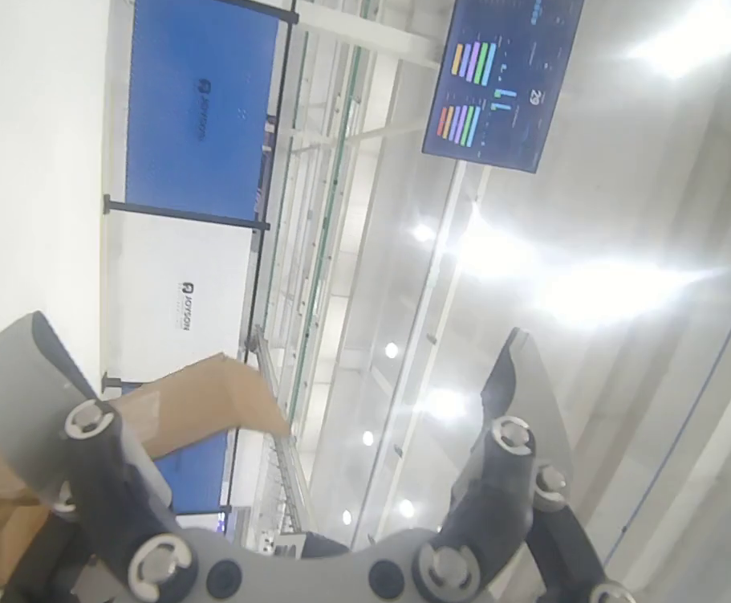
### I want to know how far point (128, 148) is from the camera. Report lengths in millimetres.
2541

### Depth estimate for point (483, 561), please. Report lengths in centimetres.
6.7

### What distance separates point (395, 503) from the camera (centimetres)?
599.0

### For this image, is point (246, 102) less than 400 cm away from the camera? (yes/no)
yes

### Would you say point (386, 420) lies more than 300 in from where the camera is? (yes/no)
no

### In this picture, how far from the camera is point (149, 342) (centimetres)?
297.3

